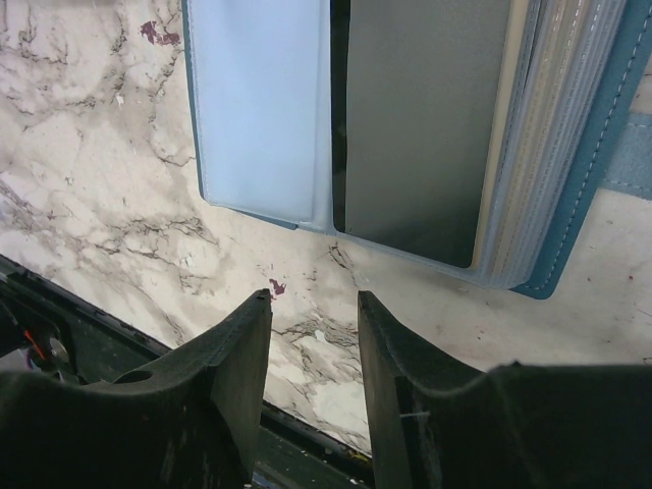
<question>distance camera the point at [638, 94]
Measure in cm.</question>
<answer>Close to 10.6 centimetres.</answer>
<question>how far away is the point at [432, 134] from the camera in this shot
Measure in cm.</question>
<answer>I'd say 11.5 centimetres.</answer>
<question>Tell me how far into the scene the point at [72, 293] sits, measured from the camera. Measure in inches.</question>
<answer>About 14.0 inches from the camera.</answer>
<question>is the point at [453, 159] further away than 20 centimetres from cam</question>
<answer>nope</answer>
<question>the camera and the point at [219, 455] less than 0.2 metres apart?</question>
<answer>yep</answer>
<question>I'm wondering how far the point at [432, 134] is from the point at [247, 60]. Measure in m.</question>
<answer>That's roughly 0.074 metres.</answer>
